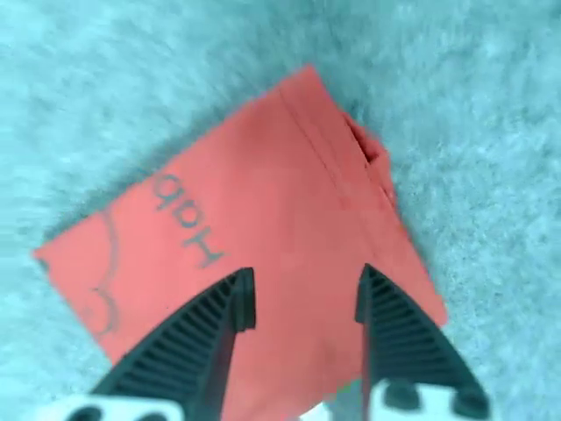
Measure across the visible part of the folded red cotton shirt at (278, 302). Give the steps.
Actual span: about 14.2 cm
Opposite edges: (177, 156), (338, 387)
Apparent span = sqrt((338 - 177)^2 + (387 - 156)^2) = 282 px
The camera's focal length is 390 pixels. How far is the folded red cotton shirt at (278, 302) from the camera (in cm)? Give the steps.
Distance from the camera = focal length * actual span / apparent span = 390 * 14.2 / 282 = 19.6 cm
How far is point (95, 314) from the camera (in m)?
0.199
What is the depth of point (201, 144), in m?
0.183
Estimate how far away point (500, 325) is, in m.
0.204
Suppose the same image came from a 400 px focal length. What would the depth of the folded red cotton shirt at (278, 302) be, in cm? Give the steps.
Distance from the camera = focal length * actual span / apparent span = 400 * 14.2 / 282 = 20.1 cm
